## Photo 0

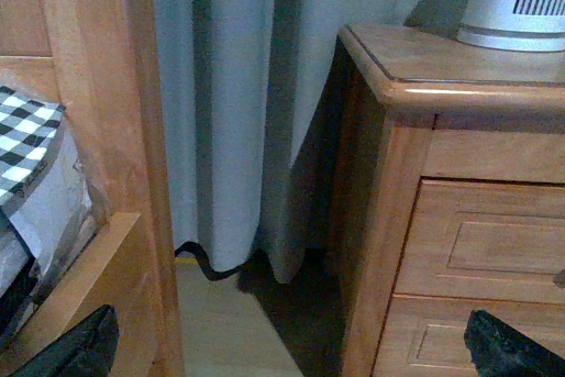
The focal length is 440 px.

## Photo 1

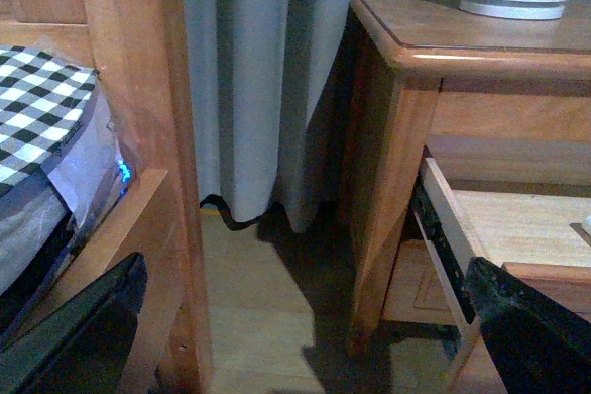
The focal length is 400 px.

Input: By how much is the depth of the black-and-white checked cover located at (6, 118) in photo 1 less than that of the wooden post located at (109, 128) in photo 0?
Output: 8 centimeters
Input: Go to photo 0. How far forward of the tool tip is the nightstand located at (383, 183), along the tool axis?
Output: 31 centimeters
